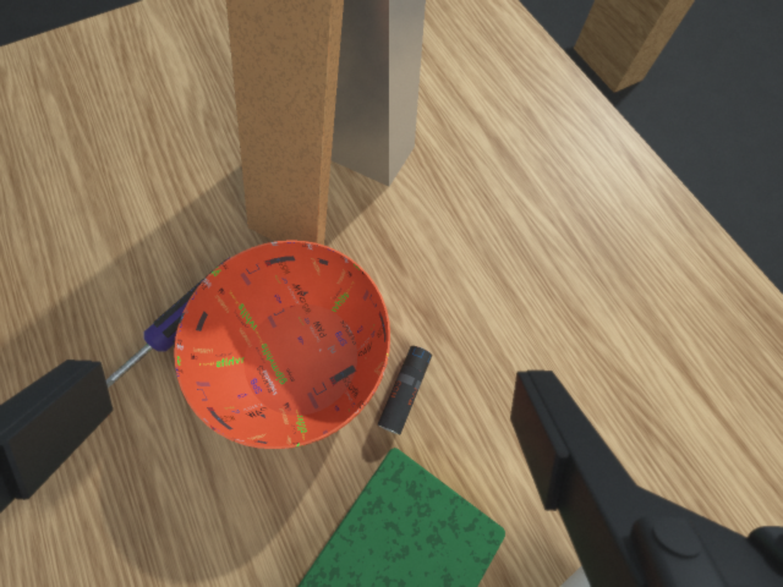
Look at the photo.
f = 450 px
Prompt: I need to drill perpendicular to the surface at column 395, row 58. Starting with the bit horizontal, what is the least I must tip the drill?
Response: 0 deg.

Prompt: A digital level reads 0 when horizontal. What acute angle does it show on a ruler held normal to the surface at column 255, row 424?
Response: 29 deg.

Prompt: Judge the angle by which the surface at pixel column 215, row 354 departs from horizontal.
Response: 62 deg.

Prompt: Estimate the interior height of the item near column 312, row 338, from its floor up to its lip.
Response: 1.9in.

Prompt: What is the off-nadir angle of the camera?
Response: 21 deg.

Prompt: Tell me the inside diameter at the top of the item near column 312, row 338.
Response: 4.2in.

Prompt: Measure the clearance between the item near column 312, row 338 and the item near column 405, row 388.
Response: 0.6in.

